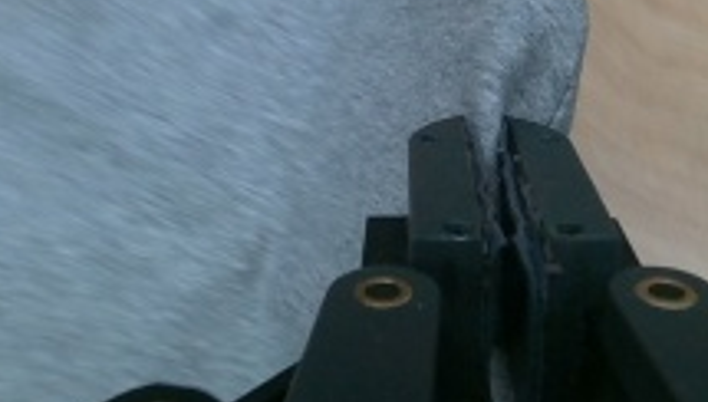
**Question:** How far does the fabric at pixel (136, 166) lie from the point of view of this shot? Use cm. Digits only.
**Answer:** 19.4

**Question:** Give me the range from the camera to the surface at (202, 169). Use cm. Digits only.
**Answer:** 19.3

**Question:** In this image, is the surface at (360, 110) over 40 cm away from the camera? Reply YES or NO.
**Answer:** NO

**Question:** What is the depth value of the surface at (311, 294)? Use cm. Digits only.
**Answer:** 17.9

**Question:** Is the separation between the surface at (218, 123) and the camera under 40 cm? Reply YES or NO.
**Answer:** YES

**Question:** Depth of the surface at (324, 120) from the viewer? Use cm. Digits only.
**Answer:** 19.2

